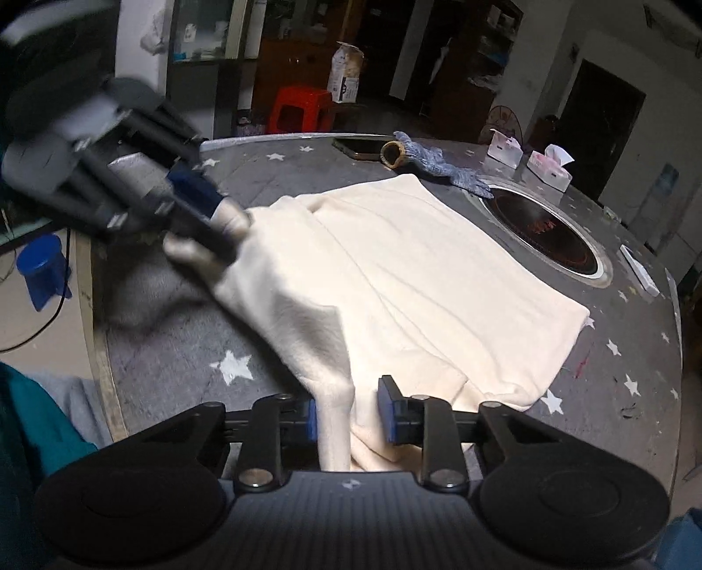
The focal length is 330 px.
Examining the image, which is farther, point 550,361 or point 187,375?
point 550,361

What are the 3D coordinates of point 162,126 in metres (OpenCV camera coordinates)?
(-0.119, -0.112, 0.158)

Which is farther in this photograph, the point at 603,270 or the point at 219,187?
the point at 603,270

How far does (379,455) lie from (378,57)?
4.962 m

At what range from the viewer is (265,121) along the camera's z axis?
1.792 m

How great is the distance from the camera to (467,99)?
3.185 m

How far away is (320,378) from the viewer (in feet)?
0.430

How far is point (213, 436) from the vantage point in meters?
0.072

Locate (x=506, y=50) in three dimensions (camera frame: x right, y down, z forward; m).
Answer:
(1.942, -3.171, 2.795)

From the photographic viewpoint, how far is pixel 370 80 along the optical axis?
3847 mm

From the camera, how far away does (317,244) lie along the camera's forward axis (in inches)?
9.07

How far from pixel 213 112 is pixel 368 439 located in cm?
210.0

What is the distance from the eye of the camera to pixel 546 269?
352 millimetres

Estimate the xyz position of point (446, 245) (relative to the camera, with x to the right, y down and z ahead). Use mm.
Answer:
(96, -58, 312)

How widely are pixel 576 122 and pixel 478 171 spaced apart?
450.5 cm

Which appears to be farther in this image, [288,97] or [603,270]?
[288,97]

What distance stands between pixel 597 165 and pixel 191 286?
5.025 m

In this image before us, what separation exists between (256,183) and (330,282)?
19.2 centimetres

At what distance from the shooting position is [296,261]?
21.3 cm

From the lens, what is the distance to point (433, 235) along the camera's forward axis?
320 millimetres

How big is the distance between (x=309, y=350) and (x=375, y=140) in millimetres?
484

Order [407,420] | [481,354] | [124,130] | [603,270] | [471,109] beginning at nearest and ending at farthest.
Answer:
1. [407,420]
2. [124,130]
3. [481,354]
4. [603,270]
5. [471,109]

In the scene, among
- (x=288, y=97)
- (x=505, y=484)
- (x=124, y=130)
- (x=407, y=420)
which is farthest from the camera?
(x=288, y=97)
